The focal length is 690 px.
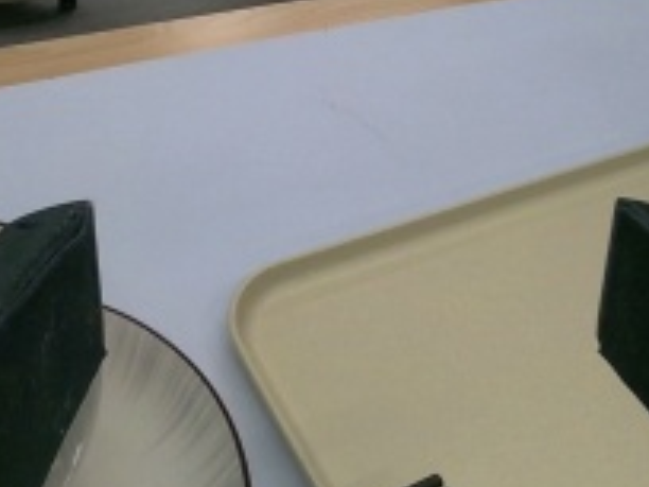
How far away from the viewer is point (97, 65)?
461 millimetres

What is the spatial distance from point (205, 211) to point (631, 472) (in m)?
0.21

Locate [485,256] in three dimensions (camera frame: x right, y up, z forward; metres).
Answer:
(0.075, -0.006, 0.330)

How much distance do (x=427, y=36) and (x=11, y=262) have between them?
1.537 ft

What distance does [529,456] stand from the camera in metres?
0.25

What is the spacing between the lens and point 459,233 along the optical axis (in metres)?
0.34

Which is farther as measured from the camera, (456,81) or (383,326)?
(456,81)

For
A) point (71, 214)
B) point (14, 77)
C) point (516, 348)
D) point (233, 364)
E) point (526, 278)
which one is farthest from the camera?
point (14, 77)

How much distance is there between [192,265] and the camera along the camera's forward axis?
1.006 ft

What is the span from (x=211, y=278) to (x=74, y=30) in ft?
5.08

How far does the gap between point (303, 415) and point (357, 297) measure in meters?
0.07

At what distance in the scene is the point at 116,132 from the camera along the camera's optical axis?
377 mm

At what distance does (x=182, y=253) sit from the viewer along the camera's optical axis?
0.31 metres

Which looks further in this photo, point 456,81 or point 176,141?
point 456,81

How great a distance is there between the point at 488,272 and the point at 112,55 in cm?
30.5

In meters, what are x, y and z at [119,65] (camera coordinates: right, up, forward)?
(-0.143, 0.124, 0.465)

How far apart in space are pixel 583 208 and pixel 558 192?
0.048ft

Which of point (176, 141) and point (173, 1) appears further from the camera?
point (173, 1)

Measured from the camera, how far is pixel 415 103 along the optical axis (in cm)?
43.2

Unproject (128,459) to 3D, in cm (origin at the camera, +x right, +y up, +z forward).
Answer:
(-6.5, -7.2, 23.0)

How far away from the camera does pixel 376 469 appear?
243 mm

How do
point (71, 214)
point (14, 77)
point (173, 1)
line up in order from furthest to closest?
point (173, 1)
point (14, 77)
point (71, 214)

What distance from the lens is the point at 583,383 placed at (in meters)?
0.28
